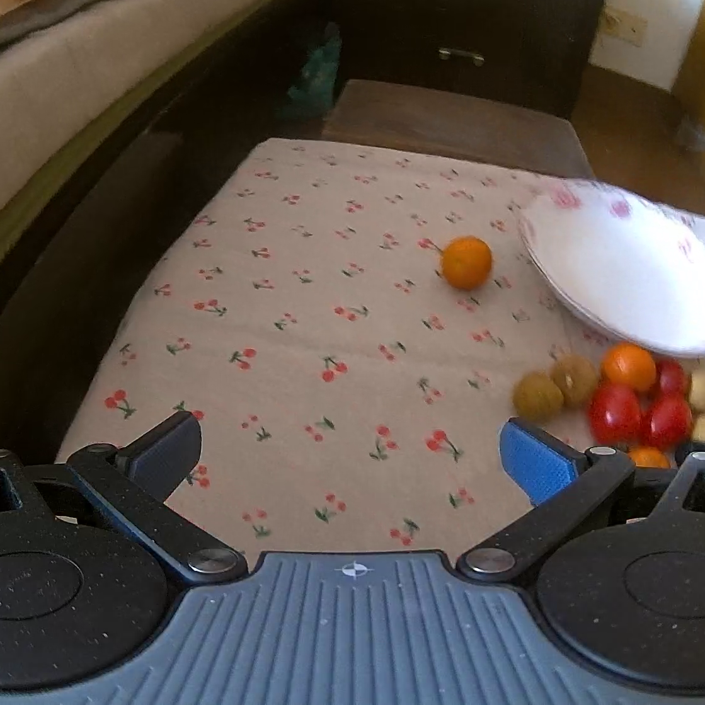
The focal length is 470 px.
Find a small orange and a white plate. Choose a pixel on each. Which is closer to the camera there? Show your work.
Small orange: pixel (465, 266), depth: about 28.0 cm
White plate: pixel (619, 263), depth: about 31.8 cm
Compare the depths: 28.0 < 31.8
Closer to the camera: small orange
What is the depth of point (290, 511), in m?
0.188
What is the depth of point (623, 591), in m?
0.048
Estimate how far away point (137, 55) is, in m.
0.257
